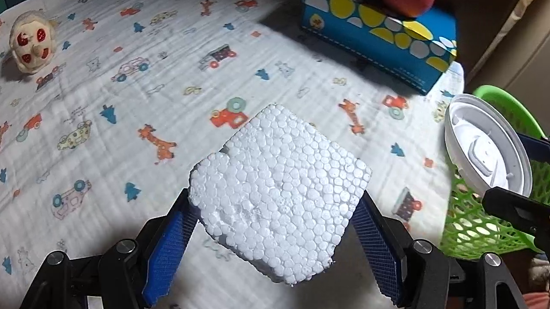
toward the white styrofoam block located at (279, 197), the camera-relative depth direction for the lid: closer
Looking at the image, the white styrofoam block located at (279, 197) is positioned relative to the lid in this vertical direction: down.
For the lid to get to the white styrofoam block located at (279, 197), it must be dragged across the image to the left.
